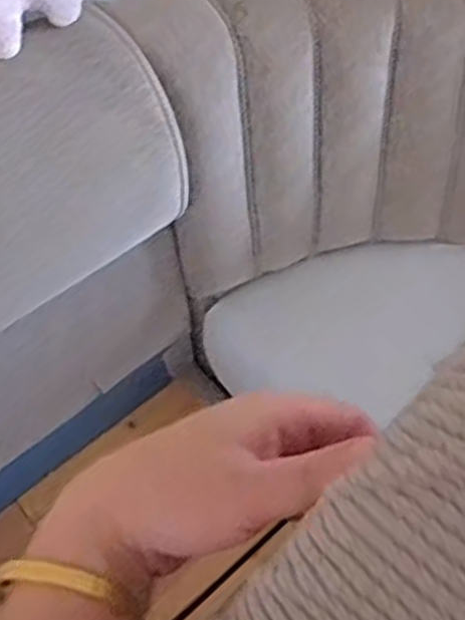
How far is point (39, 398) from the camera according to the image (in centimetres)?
126.1

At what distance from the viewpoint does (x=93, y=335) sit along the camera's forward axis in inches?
49.78

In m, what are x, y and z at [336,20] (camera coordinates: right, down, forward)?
(0.151, -0.415, 1.064)

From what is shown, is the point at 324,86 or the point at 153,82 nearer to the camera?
the point at 153,82

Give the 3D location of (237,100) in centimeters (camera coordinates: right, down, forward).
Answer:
(0.7, -29.6, 106.1)

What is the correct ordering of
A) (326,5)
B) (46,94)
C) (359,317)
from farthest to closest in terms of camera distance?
(359,317), (326,5), (46,94)

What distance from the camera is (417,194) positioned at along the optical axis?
1286mm

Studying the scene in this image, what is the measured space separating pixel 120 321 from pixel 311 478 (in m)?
1.005

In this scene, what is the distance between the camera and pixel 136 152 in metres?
0.985

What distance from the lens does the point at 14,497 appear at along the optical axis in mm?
1298

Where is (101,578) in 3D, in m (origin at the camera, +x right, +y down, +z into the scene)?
(-0.049, 0.098, 0.307)

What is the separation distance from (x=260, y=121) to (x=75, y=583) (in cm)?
88.5

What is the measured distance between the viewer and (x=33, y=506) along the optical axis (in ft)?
4.393

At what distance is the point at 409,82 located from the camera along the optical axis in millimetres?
1153

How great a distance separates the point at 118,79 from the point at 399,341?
70.5 centimetres

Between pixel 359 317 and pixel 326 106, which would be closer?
pixel 326 106

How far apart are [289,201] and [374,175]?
0.486 ft

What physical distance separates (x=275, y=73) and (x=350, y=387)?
582 mm

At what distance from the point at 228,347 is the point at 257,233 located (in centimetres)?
22.4

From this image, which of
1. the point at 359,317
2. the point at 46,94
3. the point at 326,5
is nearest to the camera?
the point at 46,94

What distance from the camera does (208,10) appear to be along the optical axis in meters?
1.007

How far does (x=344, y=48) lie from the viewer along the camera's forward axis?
3.521 feet

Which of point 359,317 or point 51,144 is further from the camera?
point 359,317
